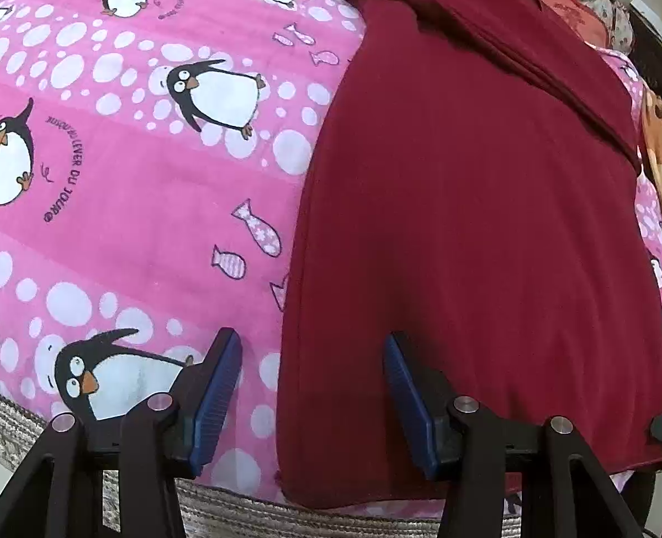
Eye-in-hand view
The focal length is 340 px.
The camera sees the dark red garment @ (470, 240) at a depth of 16.3 cm.
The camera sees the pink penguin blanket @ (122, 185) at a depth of 11.8 cm.
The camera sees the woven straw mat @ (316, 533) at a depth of 11.2 cm.
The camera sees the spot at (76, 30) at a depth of 11.9 cm.
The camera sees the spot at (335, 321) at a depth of 12.5 cm.
